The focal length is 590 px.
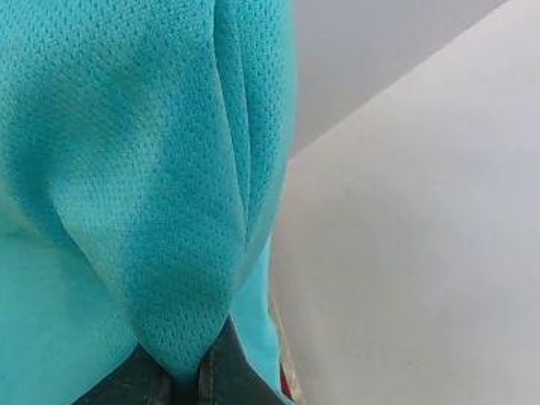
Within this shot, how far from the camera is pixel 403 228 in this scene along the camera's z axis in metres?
0.51

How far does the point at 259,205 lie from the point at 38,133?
46mm

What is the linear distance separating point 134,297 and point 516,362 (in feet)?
1.31

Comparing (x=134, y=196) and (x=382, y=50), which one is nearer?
(x=134, y=196)

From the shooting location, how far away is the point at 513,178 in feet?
1.44

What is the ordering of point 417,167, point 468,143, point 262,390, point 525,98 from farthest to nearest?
1. point 417,167
2. point 468,143
3. point 525,98
4. point 262,390

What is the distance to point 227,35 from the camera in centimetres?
10.7

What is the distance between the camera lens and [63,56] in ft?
0.34

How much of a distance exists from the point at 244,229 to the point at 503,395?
1.313 ft

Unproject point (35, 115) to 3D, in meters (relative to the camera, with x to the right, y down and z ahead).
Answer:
(-0.045, -0.017, 0.110)

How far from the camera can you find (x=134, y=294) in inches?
4.19

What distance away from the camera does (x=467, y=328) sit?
46.5 centimetres

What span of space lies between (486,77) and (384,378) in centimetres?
26.2

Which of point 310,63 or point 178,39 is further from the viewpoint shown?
point 310,63

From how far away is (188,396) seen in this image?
0.09m

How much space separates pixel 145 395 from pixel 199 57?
5.6 cm

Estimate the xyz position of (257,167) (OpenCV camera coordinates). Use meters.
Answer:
(-0.003, -0.007, 0.119)

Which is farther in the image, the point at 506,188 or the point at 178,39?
the point at 506,188

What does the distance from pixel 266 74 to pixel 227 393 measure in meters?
0.06

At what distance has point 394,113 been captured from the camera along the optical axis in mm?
512

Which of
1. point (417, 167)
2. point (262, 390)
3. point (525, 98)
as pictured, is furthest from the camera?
point (417, 167)

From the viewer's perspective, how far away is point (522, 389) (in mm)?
433

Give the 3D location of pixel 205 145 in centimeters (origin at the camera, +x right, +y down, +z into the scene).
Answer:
(-1.2, -1.0, 10.6)
